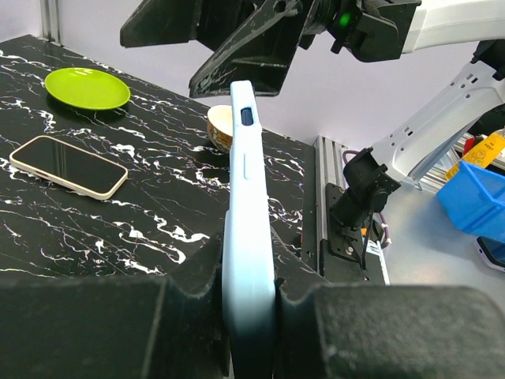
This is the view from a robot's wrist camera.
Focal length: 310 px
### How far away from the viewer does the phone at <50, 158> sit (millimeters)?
approx. 461 millimeters

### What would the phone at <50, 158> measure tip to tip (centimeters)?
approx. 15.6 centimeters

